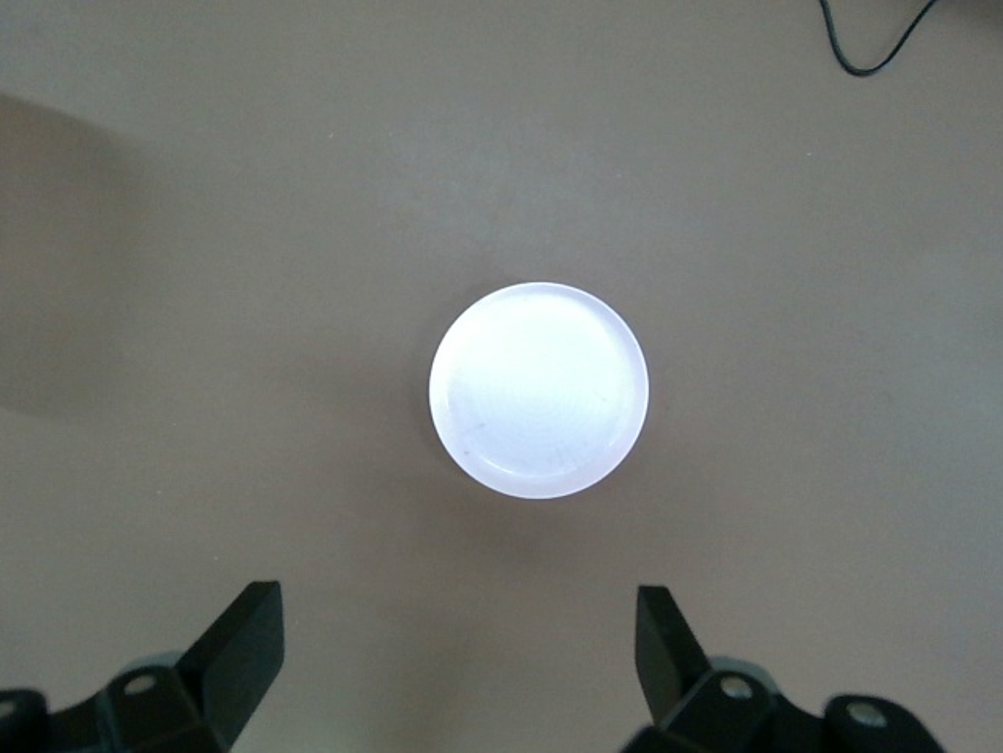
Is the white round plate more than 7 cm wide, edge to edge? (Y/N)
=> Y.
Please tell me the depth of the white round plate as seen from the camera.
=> Looks like 52.5 cm.
